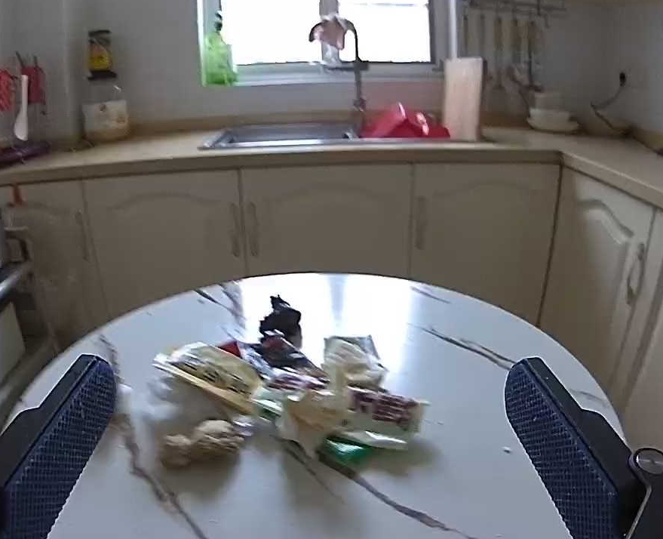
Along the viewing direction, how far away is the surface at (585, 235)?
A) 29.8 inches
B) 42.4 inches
B
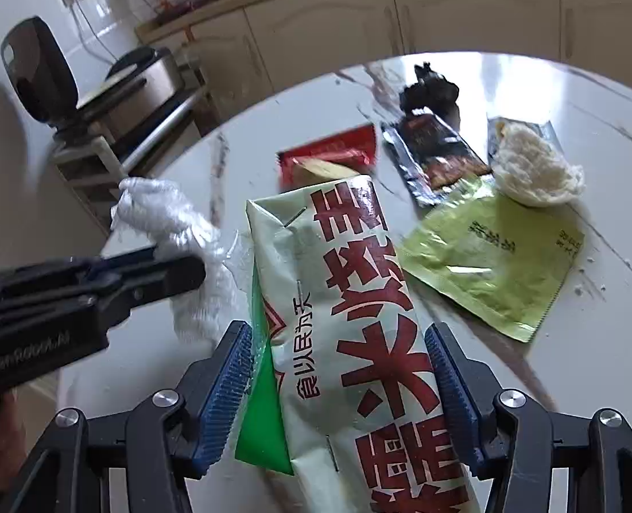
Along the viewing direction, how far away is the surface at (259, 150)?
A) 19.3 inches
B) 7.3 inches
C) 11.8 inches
C
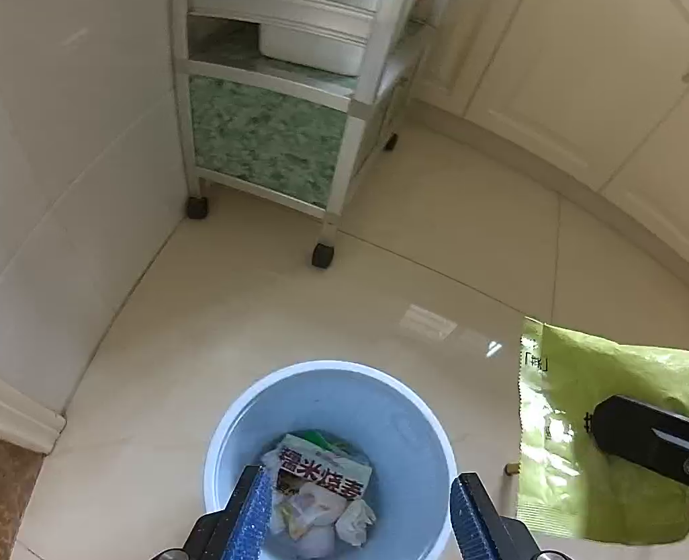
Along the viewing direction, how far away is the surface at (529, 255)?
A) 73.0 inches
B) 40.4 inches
B
